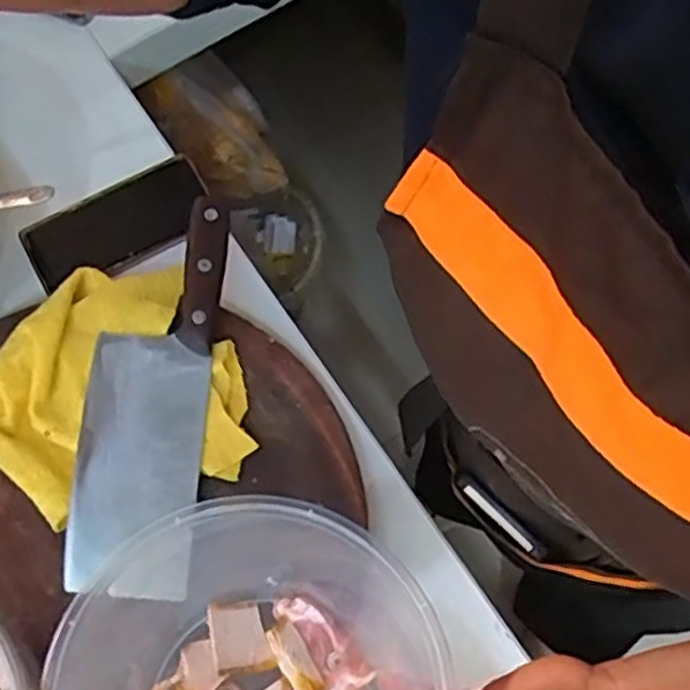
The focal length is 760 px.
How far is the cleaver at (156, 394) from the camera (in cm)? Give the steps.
Edge pixels: (208, 197), (72, 592)
Real size ~ 30.4 cm
Apparent size = sqrt((208 - 72)**2 + (592 - 197)**2) = 418 px
Depth = focal length * real size / apparent size = 760 * 30.4 / 418 = 55.3 cm
